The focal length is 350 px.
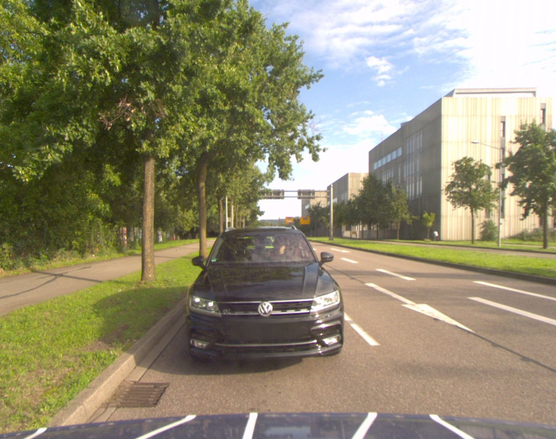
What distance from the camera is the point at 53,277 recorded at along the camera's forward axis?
11.0 m

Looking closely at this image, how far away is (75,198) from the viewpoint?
14.7 metres

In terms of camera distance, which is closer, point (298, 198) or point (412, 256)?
point (412, 256)

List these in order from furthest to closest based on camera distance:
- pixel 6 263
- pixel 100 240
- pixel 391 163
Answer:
pixel 391 163, pixel 100 240, pixel 6 263

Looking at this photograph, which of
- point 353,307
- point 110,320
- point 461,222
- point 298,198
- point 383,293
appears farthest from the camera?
point 461,222

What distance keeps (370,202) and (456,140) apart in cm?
1661

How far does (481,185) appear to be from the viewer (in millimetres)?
38796

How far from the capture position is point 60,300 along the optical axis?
7.83 meters

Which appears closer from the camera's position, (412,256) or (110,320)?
(110,320)

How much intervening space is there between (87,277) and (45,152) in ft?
20.1

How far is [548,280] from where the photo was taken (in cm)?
983

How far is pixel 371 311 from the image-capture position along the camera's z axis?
7.22 meters

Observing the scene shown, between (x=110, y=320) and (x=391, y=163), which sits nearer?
(x=110, y=320)

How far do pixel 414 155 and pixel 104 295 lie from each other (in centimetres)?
7096

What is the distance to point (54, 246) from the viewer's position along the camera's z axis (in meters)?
13.9

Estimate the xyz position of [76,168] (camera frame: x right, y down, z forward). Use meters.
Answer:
(-6.52, -1.62, 10.93)

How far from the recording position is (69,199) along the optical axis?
1441 centimetres

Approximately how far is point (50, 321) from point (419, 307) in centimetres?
713

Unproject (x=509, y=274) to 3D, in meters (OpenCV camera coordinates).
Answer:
(7.06, 1.74, 11.30)

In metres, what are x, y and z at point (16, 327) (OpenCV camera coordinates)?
(-4.38, 1.80, 5.46)

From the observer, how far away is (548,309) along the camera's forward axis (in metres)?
7.28

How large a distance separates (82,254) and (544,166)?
3179 cm

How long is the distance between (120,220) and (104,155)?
13183 millimetres
